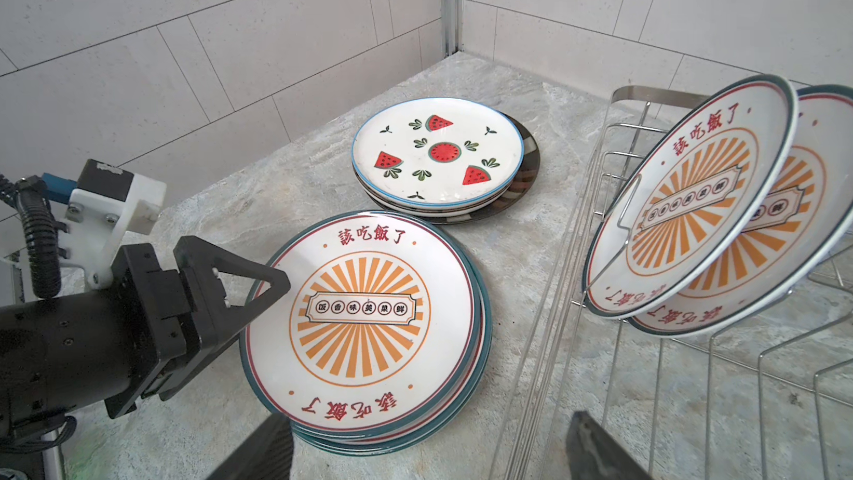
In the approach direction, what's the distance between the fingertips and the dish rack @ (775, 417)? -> Roughly 4.1 inches ahead of the tips.
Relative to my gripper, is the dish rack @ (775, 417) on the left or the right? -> Right!
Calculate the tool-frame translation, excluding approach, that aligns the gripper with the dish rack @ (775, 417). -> It's 10.3 inches to the right and 5.4 inches down in the gripper's frame.
